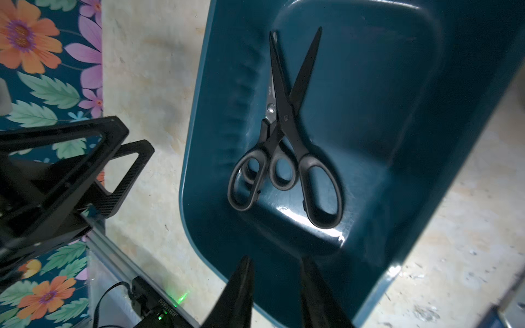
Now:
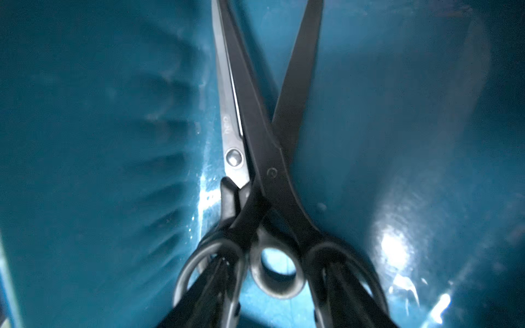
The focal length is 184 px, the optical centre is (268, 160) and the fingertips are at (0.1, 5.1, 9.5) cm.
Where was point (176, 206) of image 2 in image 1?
[238, 132]
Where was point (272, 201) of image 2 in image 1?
[285, 133]
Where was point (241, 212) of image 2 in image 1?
[269, 137]
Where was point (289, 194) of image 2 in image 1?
[293, 129]
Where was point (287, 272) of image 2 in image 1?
[289, 175]
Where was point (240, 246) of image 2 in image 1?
[266, 154]
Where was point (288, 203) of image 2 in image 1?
[293, 134]
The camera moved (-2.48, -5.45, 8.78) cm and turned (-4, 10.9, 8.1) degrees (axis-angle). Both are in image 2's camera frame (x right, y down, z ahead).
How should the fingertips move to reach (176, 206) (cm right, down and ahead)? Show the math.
In image 1: (238, 132)
Lens distortion: small, but non-square pixels can throw off triangulation
Depth ≈ 9.5 cm
Right of the camera ≈ -4.7 cm
Down from the camera ≈ 2.2 cm
From the fingertips = (right, down, depth) - fingertips = (-4.7, 2.2, 9.5) - (0.1, 5.1, 9.5) = (-4.8, -2.9, 0.0) cm
Is that point where the fingertips would close? no
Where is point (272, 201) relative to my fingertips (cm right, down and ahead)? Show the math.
In image 1: (285, 133)
Lens distortion: small, but non-square pixels can throw off triangulation
Depth ≈ 8.3 cm
Right of the camera ≈ 0.2 cm
Down from the camera ≈ 1.7 cm
From the fingertips = (right, down, depth) - fingertips = (0.2, 1.7, 8.3) - (0.1, 5.1, 9.5) = (0.1, -3.4, -1.2) cm
Is that point where the fingertips would close? no
